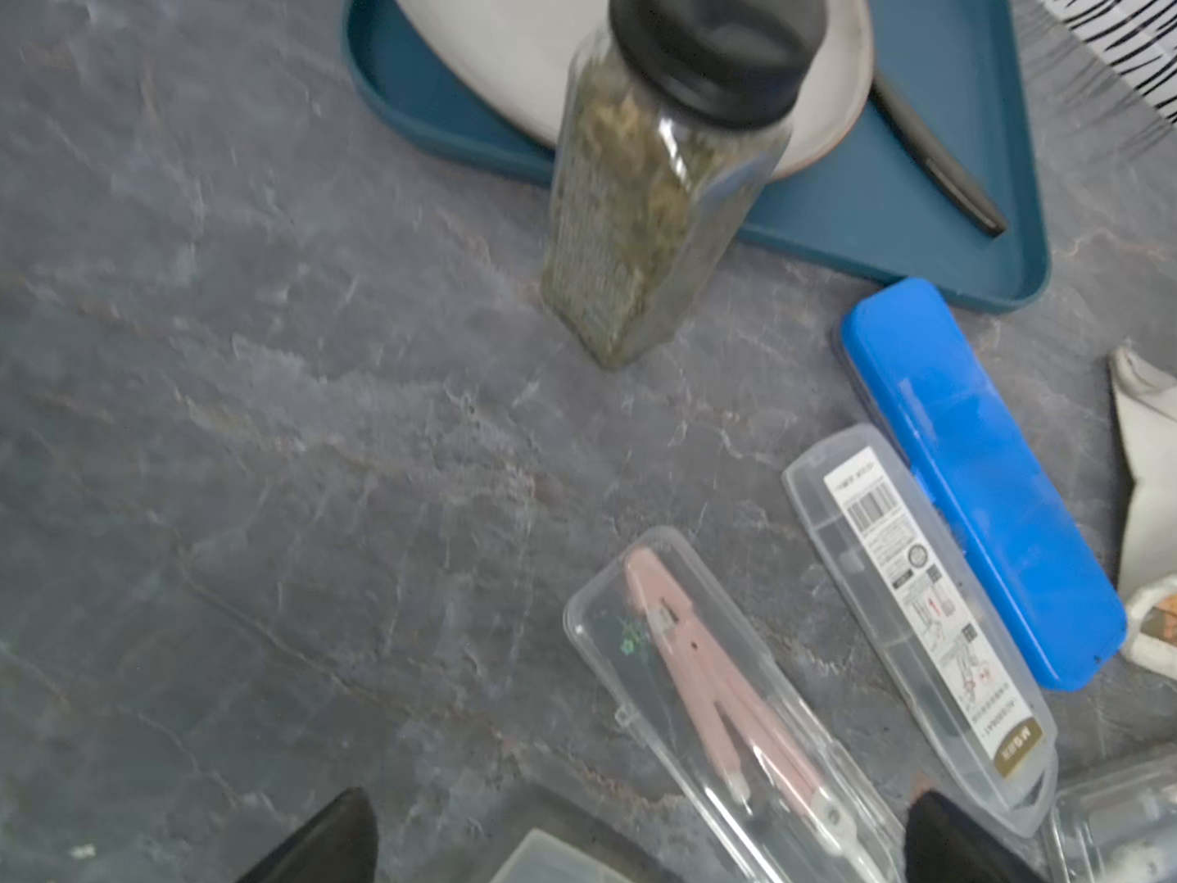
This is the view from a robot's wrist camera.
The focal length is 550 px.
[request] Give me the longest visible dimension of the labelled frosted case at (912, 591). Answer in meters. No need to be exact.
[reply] 0.14 m
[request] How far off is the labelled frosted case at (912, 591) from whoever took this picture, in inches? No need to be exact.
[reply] 7 in
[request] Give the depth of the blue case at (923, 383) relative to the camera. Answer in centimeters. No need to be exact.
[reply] 22 cm
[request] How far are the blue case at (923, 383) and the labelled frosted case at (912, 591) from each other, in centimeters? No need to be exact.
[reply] 8 cm
